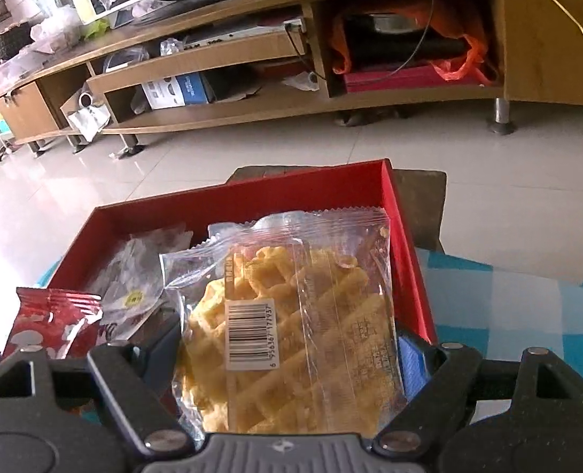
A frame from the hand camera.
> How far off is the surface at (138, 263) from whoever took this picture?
Close to 320 millimeters.
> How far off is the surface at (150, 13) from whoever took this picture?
Close to 1170 millimeters.
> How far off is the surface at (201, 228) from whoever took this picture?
Close to 371 millimeters.
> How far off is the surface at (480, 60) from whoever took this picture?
Close to 722 millimeters.
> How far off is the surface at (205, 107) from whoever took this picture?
Close to 1056 millimeters.
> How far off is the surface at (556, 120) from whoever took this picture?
Close to 826 millimeters.
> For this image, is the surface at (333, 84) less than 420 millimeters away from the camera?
no
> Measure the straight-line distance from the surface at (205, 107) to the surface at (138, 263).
I get 838 millimeters.
